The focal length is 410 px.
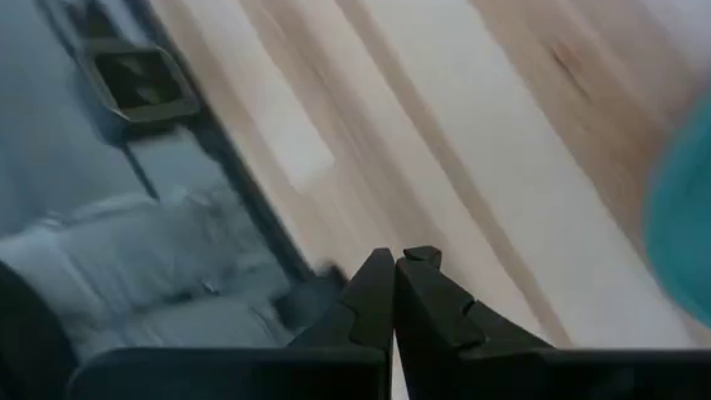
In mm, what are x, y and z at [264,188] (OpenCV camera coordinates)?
(-51, -6, 230)

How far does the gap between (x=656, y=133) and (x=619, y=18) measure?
37 mm

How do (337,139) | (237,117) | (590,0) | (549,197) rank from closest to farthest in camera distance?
1. (590,0)
2. (549,197)
3. (337,139)
4. (237,117)

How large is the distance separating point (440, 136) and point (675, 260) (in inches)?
3.48

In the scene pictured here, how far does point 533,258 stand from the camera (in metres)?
0.160

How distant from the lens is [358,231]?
0.202 metres

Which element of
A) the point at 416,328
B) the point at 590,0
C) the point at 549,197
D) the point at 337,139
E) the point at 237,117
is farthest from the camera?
the point at 237,117

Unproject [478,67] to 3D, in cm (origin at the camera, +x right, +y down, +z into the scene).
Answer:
(4.5, -4.9, 15.1)

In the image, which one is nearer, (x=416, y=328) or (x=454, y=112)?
(x=416, y=328)

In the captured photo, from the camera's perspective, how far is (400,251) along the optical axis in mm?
192

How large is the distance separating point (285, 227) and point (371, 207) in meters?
0.060

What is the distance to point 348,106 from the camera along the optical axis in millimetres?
185

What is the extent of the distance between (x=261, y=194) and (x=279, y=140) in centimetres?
3.6

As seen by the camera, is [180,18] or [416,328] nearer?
[416,328]

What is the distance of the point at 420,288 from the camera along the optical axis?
0.265 feet

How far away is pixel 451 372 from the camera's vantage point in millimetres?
61

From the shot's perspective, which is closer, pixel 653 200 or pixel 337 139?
pixel 653 200

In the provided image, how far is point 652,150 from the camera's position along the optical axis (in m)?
0.130

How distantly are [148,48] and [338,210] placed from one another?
0.457 feet

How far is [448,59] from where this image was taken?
0.155 metres

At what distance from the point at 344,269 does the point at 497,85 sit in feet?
0.382

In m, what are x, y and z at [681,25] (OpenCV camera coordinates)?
(0.094, -0.050, 0.117)

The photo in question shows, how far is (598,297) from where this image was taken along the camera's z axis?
5.96 inches
